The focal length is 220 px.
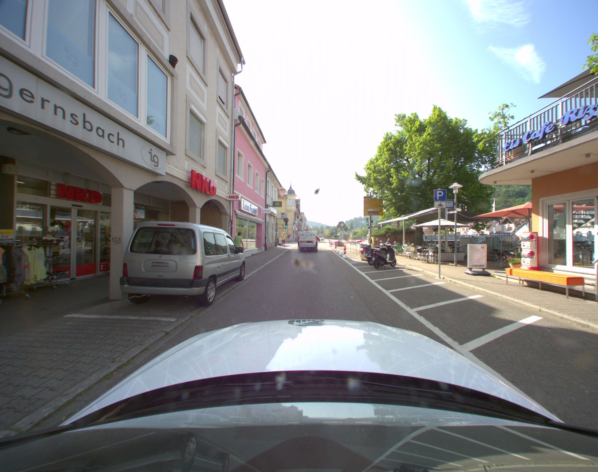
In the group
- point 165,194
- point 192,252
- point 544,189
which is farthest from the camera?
point 165,194

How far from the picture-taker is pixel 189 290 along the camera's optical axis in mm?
4390

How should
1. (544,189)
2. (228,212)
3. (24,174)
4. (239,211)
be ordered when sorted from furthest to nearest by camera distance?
(239,211) > (228,212) > (544,189) > (24,174)

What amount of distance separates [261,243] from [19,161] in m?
14.8

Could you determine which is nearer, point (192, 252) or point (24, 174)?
point (192, 252)

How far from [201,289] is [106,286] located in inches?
149

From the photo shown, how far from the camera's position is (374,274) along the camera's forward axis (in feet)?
28.0

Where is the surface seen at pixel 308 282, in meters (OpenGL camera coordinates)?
(0.18, -1.50, -7.17)

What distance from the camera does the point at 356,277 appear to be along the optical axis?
7.81m

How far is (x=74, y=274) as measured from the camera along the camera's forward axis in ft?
22.3

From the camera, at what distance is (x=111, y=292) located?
5.12 meters

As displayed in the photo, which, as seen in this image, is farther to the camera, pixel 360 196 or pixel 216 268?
pixel 360 196

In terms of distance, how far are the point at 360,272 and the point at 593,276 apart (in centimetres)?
613

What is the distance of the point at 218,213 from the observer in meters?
11.6

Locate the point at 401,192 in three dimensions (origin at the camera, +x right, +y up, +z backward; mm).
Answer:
(8363, 3519, -19004)

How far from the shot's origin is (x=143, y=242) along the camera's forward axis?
4.50m

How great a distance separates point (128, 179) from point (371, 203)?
24.4m

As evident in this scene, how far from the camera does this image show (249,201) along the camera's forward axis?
50.9 feet

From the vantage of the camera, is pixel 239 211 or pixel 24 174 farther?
pixel 239 211

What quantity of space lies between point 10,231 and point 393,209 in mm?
25352

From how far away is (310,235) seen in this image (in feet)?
63.2

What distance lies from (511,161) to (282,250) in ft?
56.0

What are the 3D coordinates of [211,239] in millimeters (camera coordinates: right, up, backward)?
(-1968, -110, -4808)
